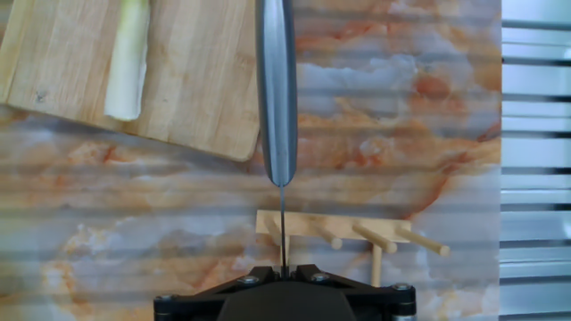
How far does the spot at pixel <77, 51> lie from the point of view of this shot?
36.5 cm
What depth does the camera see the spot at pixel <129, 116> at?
35.3 cm
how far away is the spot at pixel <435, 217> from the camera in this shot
42.8 cm
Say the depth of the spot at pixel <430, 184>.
42.7 cm
